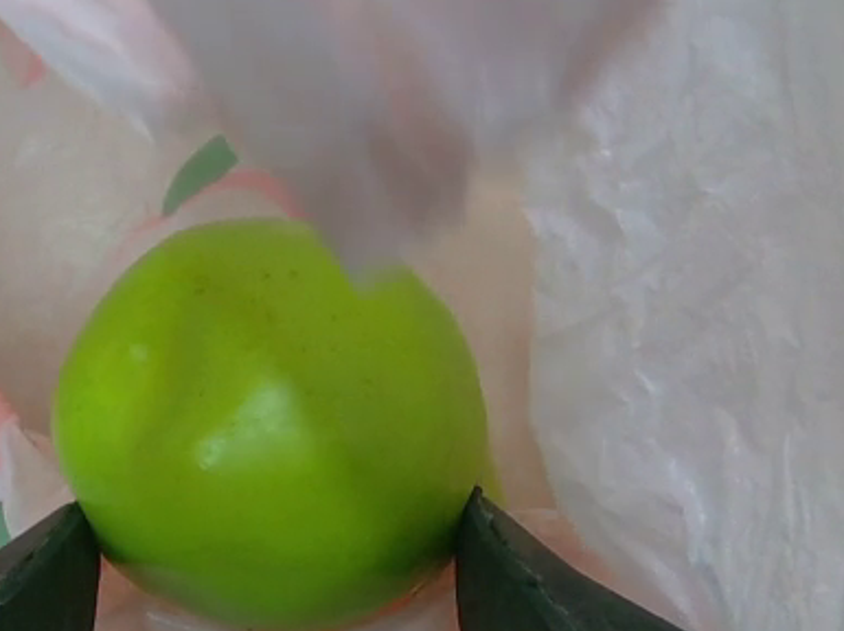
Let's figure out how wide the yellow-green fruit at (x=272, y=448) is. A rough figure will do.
6 cm

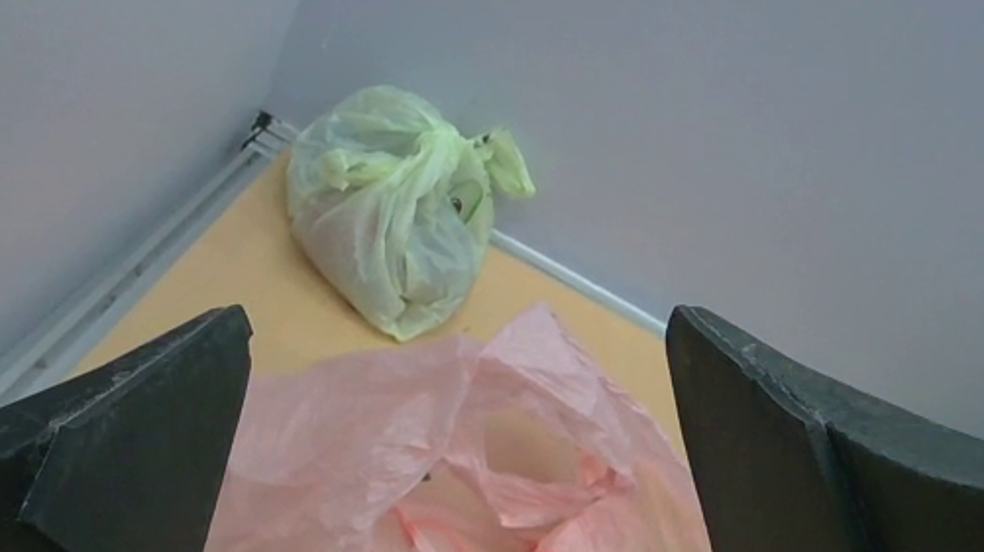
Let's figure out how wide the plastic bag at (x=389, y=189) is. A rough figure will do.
21 cm

